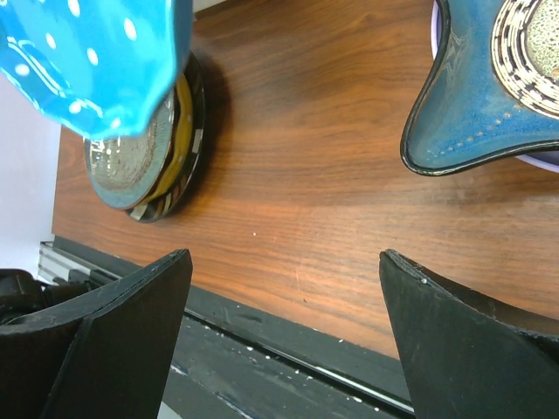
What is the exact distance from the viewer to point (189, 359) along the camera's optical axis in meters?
0.39

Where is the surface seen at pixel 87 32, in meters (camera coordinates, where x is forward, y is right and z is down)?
(0.190, -0.111, -0.102)

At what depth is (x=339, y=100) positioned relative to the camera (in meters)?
0.28

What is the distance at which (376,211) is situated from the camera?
256 millimetres

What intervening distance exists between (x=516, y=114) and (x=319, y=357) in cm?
22.0

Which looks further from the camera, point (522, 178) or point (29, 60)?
point (29, 60)

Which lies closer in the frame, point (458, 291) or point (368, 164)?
point (458, 291)

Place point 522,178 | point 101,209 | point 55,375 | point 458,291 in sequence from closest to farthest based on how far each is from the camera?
point 55,375 < point 458,291 < point 522,178 < point 101,209

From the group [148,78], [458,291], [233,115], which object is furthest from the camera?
[233,115]

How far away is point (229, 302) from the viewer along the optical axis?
355mm

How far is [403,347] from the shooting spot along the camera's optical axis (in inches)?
4.71

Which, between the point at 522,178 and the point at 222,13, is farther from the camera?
the point at 222,13

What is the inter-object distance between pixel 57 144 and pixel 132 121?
661 mm

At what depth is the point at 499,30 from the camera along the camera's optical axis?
0.601 ft

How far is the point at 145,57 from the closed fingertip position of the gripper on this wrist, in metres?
0.12

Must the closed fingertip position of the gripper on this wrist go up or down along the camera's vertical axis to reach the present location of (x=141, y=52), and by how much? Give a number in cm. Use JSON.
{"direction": "up", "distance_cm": 10.1}

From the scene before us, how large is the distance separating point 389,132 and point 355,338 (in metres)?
0.16

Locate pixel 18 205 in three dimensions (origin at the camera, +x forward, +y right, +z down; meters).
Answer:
(0.692, -0.547, -0.019)

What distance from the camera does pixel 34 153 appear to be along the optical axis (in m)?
0.70

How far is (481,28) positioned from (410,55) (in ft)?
0.21

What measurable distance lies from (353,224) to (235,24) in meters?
0.26

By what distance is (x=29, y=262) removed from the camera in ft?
2.38

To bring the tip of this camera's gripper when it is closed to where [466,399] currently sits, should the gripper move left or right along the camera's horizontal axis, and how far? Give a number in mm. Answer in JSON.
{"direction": "right", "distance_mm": 43}

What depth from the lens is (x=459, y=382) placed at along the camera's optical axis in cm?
8.0

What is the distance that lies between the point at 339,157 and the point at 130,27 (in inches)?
6.67

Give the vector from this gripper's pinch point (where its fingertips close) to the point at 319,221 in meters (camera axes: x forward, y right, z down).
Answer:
(0.139, 0.029, -0.013)

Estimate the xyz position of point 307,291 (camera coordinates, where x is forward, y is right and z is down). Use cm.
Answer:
(29.2, 1.8, 6.5)
